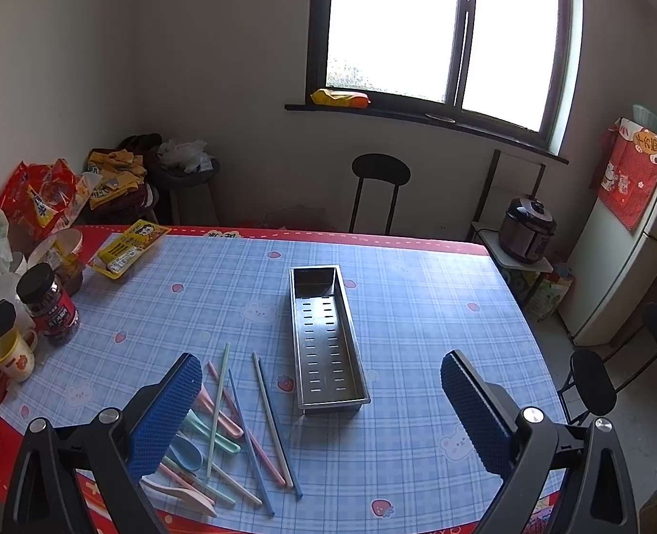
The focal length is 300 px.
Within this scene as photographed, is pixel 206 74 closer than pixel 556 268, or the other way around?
pixel 206 74

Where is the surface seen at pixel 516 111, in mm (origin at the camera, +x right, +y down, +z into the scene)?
(1074, -877, 1251)

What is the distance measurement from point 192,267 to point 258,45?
102.8cm

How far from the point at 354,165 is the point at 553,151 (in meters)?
1.252

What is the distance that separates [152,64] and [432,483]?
1703mm

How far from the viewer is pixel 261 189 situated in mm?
1403

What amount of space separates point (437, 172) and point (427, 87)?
447 millimetres

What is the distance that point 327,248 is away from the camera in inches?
27.20

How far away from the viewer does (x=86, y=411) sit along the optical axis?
312 mm

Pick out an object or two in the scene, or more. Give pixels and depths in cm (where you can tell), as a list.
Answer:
- loose chopsticks (272, 422): 36.4 cm
- steel tray (327, 339): 49.0 cm
- mug (16, 353)
- jar (50, 305)

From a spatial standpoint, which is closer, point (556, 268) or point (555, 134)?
point (555, 134)

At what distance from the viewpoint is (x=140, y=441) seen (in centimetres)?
6.3

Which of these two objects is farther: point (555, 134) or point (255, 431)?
point (555, 134)

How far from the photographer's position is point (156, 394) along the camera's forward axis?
79 mm

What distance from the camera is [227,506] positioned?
0.263m

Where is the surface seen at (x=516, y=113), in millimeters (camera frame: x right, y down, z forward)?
(1076, -870, 1256)

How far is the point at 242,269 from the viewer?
611 millimetres

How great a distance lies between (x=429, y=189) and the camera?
1425 mm
